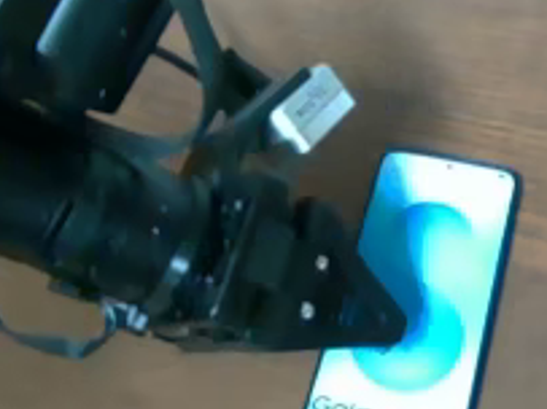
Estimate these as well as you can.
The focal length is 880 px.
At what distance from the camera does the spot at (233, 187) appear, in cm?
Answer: I'd say 34.7cm.
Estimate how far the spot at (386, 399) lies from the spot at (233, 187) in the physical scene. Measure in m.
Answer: Somewhere around 0.134m.
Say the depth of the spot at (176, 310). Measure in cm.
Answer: It's about 34.4cm away.
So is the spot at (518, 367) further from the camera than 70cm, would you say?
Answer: no
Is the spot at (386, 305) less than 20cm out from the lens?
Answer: no
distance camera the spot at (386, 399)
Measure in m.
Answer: Around 0.409m.
